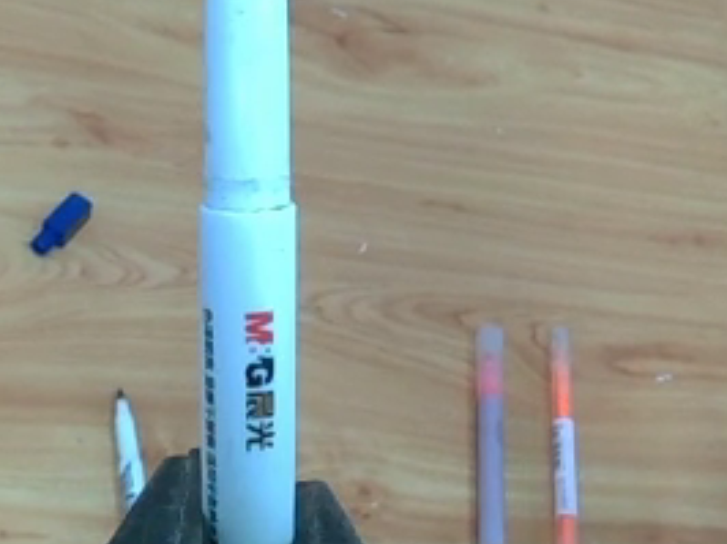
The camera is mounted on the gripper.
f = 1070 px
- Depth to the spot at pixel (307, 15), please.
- 24.2in
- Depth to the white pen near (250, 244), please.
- 4.1in
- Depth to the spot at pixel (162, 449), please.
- 17.5in
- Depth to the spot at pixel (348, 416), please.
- 19.0in
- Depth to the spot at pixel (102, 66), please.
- 21.5in
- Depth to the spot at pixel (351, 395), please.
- 19.2in
